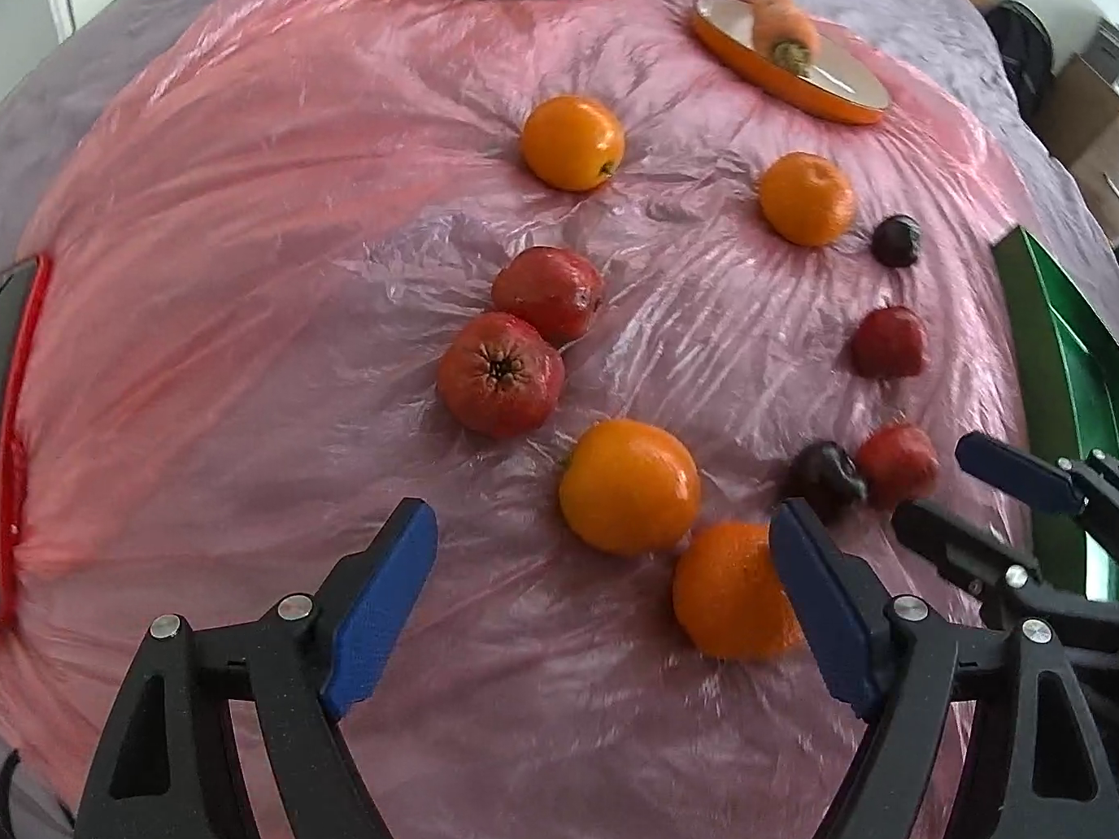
Q1. For a 0.09 m opening, is the round orange citrus fruit @ (629, 488) narrow enough? Answer yes or no.
A1. yes

Q2. Can you see whether the biggest orange @ (733, 609) or the pink sheet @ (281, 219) is farther from the camera? Answer in a sentence.
A2. The pink sheet lies farther out.

Q3. Determine the distance from the orange-rimmed plate @ (855, 91) to the pink sheet @ (281, 219). Tell me briefly.
A3. 0.392 m or so.

